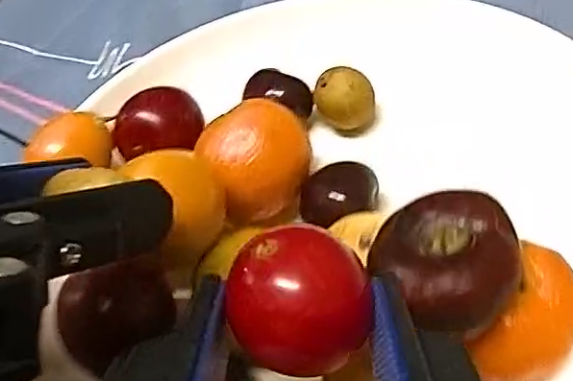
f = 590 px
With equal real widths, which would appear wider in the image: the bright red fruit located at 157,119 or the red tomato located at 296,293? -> The red tomato.
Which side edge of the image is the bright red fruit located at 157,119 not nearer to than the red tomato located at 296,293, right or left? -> Right.
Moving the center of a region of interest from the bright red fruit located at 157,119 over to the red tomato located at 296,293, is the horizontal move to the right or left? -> Right.
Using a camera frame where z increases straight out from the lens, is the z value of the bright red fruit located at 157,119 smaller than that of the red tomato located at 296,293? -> No.
